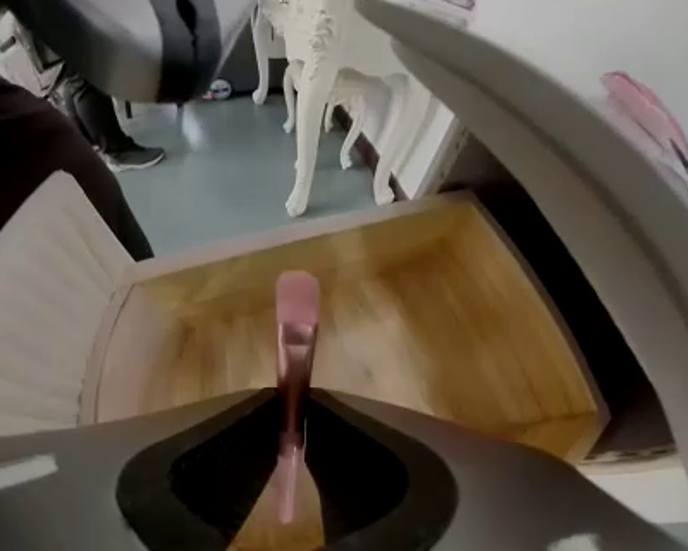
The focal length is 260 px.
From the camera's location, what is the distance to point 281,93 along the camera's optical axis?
169.6cm

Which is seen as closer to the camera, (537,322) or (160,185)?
(537,322)

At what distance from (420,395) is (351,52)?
0.76 meters

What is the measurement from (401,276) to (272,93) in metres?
2.05

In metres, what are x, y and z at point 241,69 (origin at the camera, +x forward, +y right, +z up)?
(1.498, -0.689, 1.512)

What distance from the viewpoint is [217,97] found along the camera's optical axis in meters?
1.54

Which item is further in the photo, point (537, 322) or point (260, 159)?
point (260, 159)

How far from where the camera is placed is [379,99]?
1050 mm

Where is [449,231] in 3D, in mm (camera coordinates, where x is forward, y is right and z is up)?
(256, 106, 43)

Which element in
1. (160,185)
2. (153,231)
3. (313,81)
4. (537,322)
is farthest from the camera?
(160,185)

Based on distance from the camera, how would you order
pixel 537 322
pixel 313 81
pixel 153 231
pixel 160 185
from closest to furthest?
pixel 537 322, pixel 313 81, pixel 153 231, pixel 160 185

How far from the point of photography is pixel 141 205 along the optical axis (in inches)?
36.48

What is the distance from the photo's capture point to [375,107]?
3.621 feet

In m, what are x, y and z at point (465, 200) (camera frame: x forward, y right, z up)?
(0.231, 0.113, 0.068)

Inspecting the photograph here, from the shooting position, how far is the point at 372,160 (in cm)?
123.6

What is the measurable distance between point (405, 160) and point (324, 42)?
0.58 metres

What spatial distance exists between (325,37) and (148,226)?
0.93m

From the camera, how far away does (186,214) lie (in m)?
0.93

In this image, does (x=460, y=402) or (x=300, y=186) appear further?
(x=300, y=186)

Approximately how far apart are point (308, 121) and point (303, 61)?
0.17 m

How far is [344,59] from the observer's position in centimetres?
57.2

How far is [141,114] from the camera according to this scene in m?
1.39

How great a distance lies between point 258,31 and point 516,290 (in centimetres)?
201.7
